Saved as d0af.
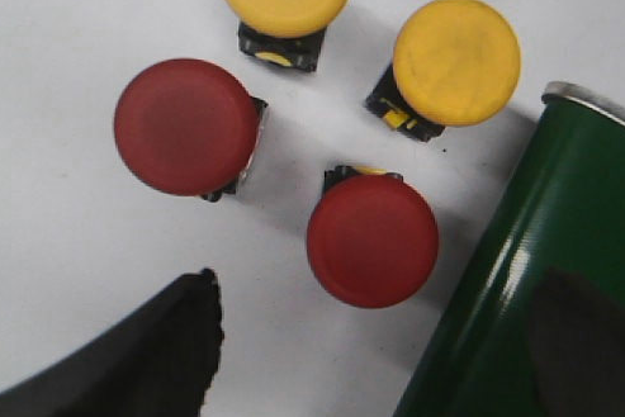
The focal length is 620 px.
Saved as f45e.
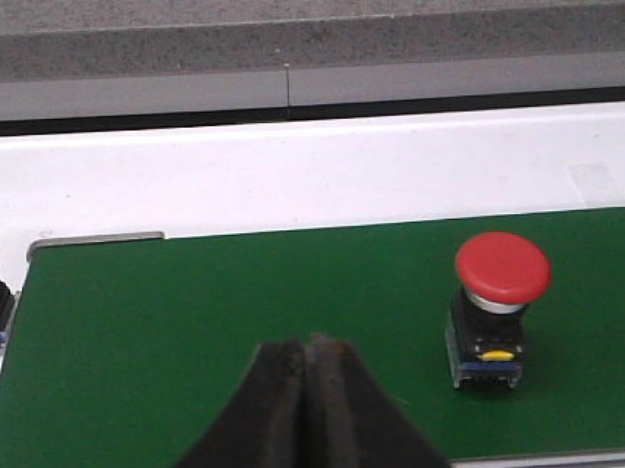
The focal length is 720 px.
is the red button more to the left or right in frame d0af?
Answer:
Left
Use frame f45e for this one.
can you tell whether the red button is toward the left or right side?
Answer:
Right
